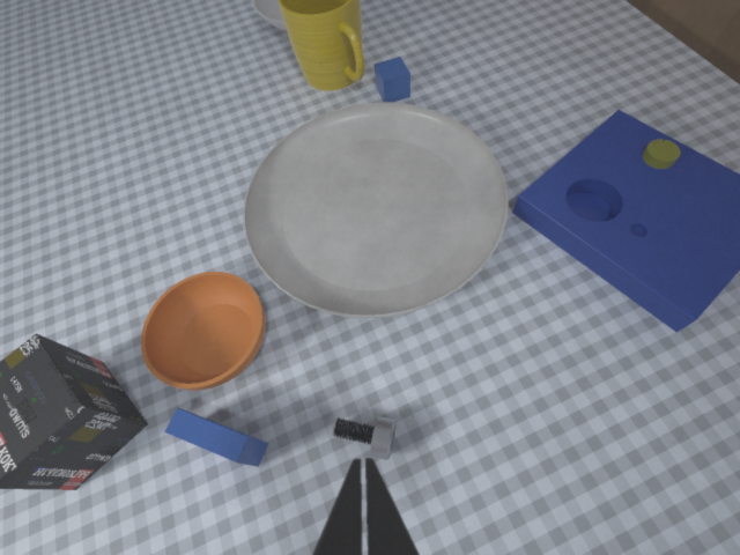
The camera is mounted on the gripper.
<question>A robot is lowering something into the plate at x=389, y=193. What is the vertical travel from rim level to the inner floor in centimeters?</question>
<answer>2.2 cm.</answer>
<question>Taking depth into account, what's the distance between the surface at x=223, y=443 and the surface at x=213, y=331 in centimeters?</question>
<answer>12.2 cm.</answer>
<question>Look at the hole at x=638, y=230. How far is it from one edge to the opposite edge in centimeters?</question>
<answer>1.5 cm.</answer>
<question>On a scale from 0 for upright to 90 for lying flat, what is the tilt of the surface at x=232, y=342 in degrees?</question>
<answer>90 degrees.</answer>
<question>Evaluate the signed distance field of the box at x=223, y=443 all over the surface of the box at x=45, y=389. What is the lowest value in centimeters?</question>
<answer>4.5 cm.</answer>
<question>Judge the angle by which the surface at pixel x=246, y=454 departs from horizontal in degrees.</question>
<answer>89 degrees.</answer>
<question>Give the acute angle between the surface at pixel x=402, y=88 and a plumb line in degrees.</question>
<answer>0 degrees.</answer>
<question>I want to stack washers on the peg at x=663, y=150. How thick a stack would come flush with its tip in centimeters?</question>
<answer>1.0 cm.</answer>
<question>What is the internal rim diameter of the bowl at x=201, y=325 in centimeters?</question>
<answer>10.1 cm.</answer>
